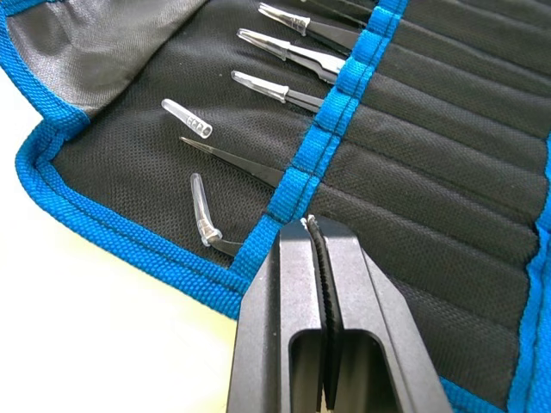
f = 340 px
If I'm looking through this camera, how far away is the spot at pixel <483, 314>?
It's about 10.1 centimetres away.
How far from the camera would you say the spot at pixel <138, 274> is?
10.8 centimetres.
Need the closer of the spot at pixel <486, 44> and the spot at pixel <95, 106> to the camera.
Closer: the spot at pixel <95, 106>
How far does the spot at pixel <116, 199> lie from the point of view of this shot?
It's 11.7 centimetres away.
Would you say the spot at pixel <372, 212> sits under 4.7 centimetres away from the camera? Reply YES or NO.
NO
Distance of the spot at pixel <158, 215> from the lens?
I'd estimate 11.5 centimetres.
